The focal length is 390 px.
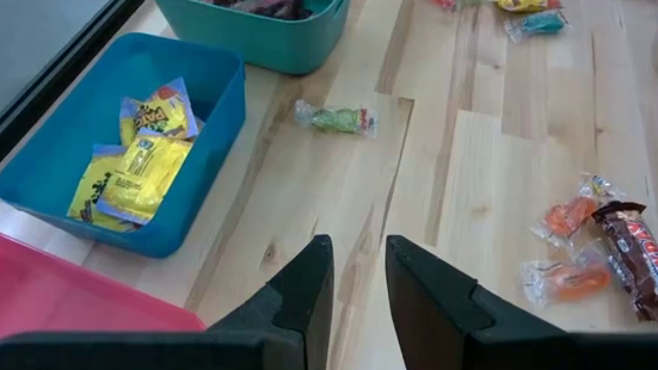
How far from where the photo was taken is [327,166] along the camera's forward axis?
1.161ft

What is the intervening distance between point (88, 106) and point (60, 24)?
1.947m

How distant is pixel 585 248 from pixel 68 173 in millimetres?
432

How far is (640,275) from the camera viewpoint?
10.96 inches

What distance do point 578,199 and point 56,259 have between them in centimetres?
40.0

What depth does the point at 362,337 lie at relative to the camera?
0.278 metres

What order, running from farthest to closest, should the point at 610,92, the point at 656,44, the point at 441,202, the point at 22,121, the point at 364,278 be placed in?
the point at 656,44, the point at 610,92, the point at 22,121, the point at 441,202, the point at 364,278

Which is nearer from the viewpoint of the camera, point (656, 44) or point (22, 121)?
point (22, 121)

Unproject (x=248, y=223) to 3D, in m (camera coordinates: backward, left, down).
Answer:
(-0.324, 0.067, 0.032)

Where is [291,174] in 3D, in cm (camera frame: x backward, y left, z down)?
(-34.9, 3.4, -0.9)

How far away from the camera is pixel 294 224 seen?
324 mm

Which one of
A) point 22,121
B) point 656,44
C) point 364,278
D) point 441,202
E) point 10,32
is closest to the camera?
point 364,278

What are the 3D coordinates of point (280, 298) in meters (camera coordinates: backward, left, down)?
(-0.068, 0.009, 0.020)

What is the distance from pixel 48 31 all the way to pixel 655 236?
227.7 centimetres

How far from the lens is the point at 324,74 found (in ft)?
1.360

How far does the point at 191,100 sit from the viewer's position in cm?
38.6

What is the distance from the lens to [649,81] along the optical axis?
16.13 inches

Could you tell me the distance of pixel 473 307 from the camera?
0.216 ft

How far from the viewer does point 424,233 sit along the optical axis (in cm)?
32.0

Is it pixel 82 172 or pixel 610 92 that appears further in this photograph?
pixel 610 92

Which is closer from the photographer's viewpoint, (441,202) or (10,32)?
(441,202)

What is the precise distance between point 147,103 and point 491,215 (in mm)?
323

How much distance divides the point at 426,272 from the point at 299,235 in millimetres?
244
